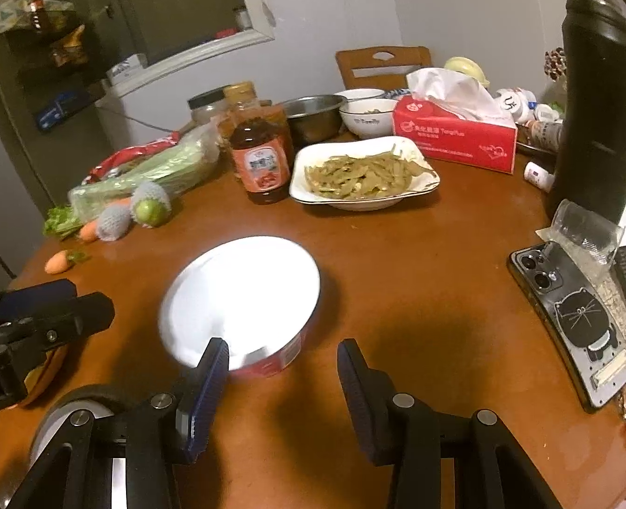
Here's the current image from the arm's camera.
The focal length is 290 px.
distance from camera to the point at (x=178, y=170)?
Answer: Looking through the camera, the point at (x=178, y=170) is about 39.4 cm away.
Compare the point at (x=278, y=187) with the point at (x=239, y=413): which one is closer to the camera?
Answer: Of the point at (x=278, y=187) and the point at (x=239, y=413), nearest the camera position is the point at (x=239, y=413).
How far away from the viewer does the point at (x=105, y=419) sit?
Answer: The point at (x=105, y=419) is at a depth of 5.9 cm.
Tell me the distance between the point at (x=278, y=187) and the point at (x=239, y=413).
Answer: The segment joining the point at (x=278, y=187) and the point at (x=239, y=413) has a length of 25.8 cm.
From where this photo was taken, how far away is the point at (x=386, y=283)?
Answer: The distance from the camera to the point at (x=386, y=283) is 23.0 cm.
